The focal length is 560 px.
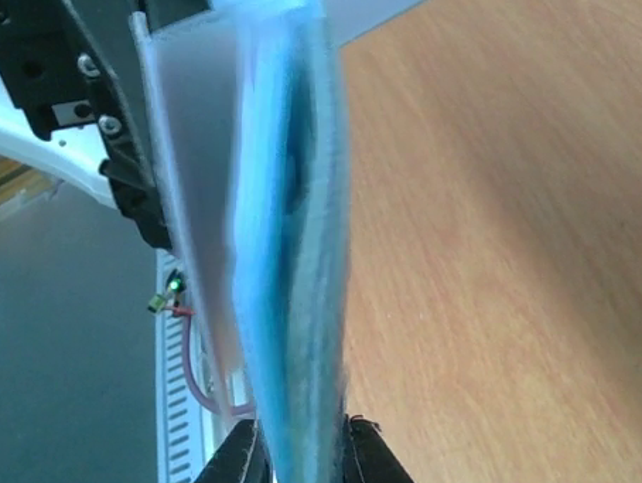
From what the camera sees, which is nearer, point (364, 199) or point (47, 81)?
point (47, 81)

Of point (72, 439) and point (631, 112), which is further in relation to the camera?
point (72, 439)

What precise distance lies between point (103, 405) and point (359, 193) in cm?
29.4

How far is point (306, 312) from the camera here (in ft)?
0.228

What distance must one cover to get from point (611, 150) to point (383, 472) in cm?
41.0

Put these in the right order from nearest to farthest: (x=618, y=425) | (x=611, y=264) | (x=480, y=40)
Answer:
(x=618, y=425), (x=611, y=264), (x=480, y=40)

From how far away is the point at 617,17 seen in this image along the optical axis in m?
0.485

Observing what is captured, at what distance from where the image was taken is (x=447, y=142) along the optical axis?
48.7 cm

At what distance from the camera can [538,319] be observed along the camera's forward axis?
0.366 m

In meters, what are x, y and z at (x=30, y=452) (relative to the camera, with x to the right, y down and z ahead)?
(-0.263, 0.190, 0.486)

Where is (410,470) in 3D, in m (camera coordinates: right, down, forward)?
(0.056, 0.143, 0.346)

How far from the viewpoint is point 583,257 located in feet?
1.238

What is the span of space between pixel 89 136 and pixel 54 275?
0.285 m

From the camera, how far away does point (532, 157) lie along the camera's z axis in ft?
1.445

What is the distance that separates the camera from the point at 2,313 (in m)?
0.627

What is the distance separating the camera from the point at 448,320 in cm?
39.2

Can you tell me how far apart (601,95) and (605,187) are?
92 millimetres

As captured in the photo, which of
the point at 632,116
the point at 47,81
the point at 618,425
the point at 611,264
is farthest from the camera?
the point at 632,116

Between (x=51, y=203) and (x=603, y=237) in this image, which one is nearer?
(x=603, y=237)

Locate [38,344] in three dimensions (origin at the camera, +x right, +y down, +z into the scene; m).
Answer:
(-0.296, 0.108, 0.567)

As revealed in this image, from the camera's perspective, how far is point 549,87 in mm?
473

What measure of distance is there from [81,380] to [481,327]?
0.366m

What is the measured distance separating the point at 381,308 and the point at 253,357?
1.177 feet
